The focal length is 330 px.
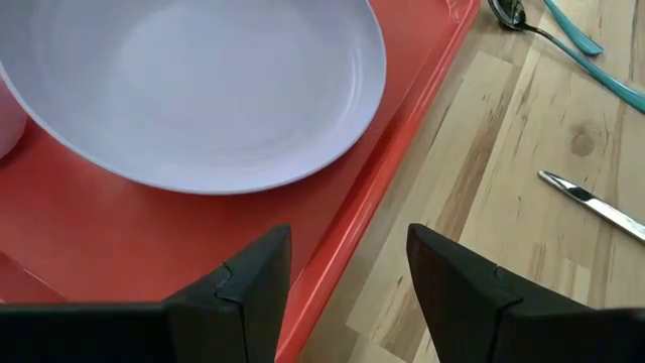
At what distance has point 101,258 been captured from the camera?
19.9 centimetres

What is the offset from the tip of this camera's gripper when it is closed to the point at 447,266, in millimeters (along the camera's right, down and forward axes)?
(19, 0, -32)

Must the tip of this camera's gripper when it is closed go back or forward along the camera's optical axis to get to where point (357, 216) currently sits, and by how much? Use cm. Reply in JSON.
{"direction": "forward", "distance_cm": 9.6}

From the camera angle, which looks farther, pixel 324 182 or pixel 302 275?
pixel 324 182

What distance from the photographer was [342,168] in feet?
0.783

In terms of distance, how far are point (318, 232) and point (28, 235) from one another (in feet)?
0.597

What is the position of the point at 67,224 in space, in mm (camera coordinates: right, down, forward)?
(-165, 25, 207)

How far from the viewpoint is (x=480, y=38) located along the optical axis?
31.8 centimetres

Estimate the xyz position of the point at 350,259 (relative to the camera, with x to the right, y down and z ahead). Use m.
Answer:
(0.015, 0.045, 0.196)

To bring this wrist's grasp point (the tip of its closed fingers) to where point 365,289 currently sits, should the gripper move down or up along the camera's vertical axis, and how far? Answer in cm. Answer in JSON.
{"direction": "down", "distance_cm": 4.6}

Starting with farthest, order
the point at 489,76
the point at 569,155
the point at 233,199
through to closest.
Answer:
the point at 489,76 → the point at 569,155 → the point at 233,199

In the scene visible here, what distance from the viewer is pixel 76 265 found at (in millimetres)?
196

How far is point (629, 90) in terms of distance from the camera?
0.292 m

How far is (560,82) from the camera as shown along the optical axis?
298 millimetres

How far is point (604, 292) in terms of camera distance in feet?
0.695

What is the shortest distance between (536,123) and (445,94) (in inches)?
3.12

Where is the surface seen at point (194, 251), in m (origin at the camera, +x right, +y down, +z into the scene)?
(-0.082, 0.042, 0.205)

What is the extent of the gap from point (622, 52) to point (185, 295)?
0.442m

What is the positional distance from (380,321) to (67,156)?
0.791ft

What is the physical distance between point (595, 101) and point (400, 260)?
0.243 metres

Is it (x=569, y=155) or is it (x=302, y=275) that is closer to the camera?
(x=302, y=275)

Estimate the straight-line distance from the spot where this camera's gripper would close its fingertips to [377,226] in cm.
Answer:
11.6

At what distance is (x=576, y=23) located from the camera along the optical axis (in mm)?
340

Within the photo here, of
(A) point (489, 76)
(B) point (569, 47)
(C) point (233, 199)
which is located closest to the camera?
(C) point (233, 199)

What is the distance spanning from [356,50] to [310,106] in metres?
0.058

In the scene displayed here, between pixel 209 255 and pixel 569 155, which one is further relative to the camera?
pixel 569 155

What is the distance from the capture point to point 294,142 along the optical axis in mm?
241
